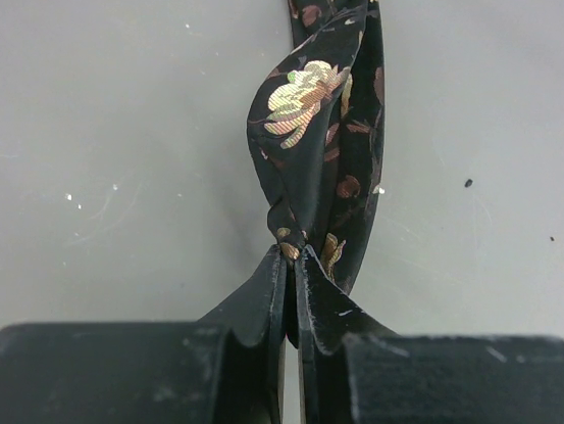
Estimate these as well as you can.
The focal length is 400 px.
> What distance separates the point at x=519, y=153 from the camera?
approximately 191 mm
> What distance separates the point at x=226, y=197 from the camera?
approximately 184 mm
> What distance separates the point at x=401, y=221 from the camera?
approximately 185 mm
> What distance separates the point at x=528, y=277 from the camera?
approximately 184 mm
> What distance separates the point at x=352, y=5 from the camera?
approximately 172 mm
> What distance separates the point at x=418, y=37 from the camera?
approximately 197 mm
